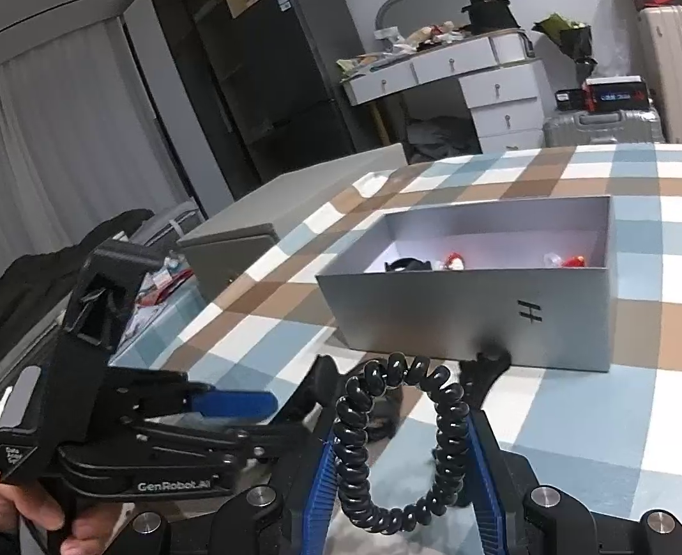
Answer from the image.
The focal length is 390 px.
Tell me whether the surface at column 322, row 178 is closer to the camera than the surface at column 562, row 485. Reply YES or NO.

NO

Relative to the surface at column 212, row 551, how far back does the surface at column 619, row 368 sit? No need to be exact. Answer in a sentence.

Compared with the surface at column 212, row 551, the surface at column 619, row 368 is farther from the lens by 0.11 metres.

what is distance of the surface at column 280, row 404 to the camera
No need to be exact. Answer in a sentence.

The z-distance from the camera to the surface at column 280, row 404 is 0.26 metres.

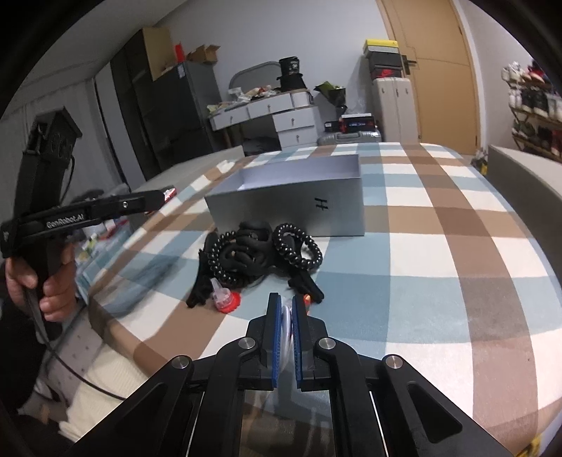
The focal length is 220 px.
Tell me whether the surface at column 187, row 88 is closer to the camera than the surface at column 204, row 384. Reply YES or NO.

NO

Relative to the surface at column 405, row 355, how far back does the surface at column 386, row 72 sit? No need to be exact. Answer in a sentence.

Compared with the surface at column 405, row 355, the surface at column 386, row 72 is farther from the lens by 1.05 metres.

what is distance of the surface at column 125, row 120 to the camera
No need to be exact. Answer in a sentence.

The z-distance from the camera to the surface at column 125, row 120 is 1.87 metres.

